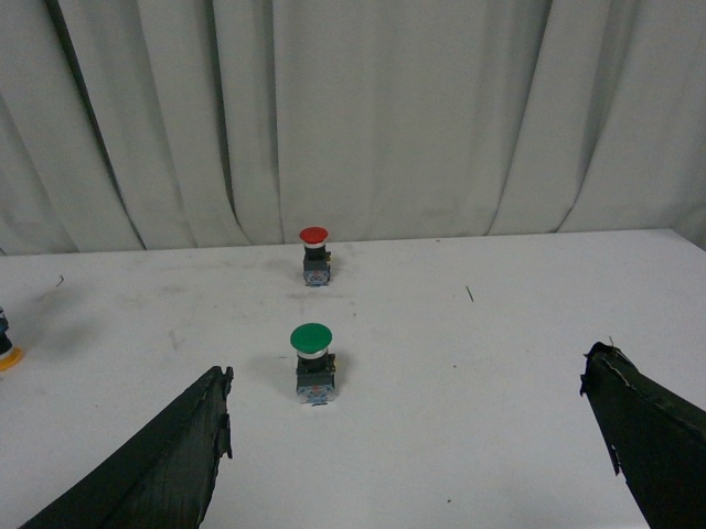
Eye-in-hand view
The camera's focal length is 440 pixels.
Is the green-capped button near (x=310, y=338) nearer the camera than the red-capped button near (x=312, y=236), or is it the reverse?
the green-capped button
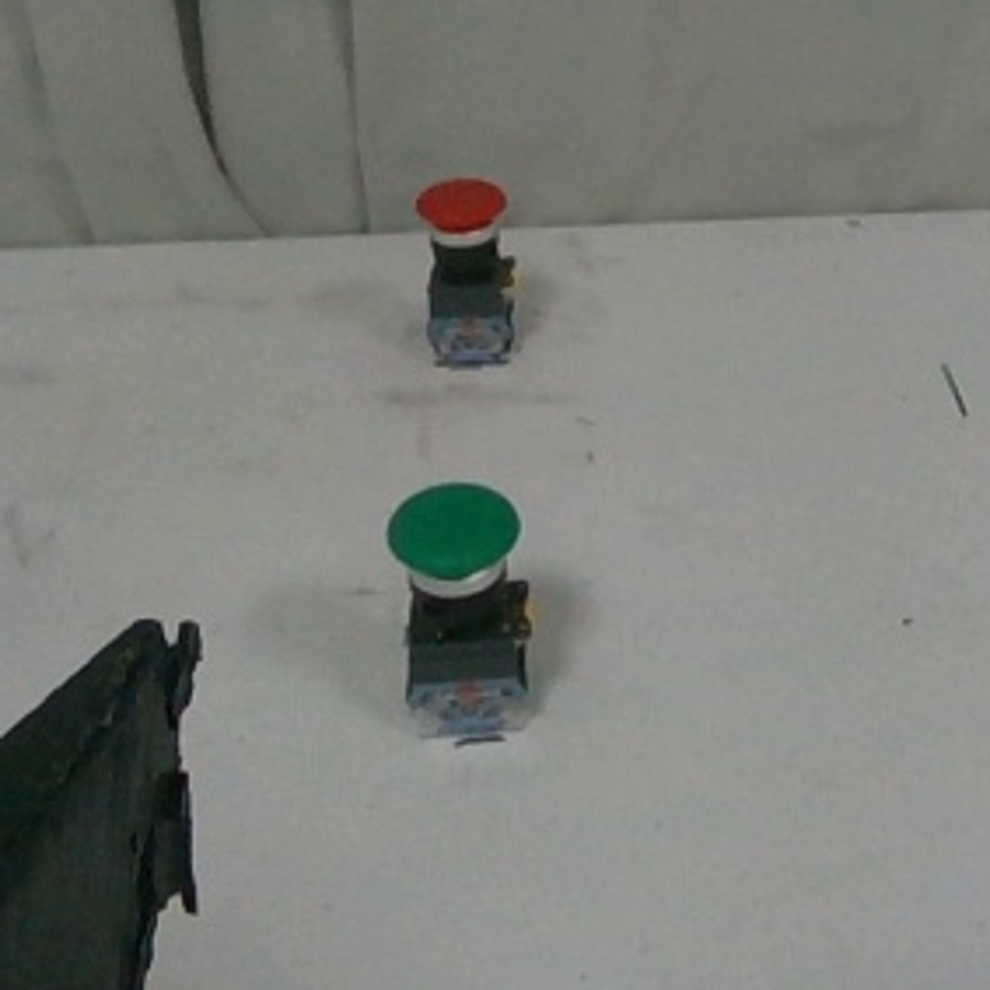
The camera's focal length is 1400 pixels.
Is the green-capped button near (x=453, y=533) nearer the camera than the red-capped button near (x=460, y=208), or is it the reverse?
the green-capped button
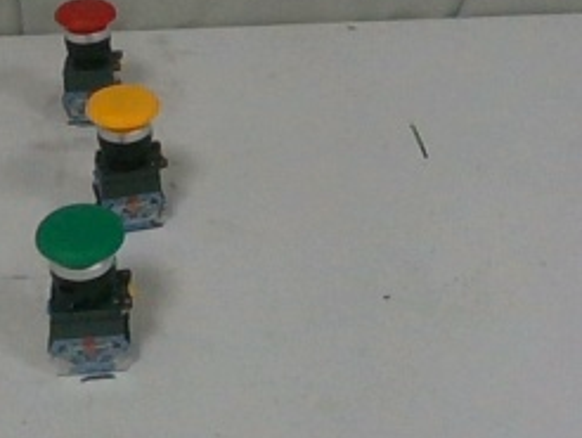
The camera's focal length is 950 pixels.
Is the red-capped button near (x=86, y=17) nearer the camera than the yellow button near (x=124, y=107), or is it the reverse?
the yellow button
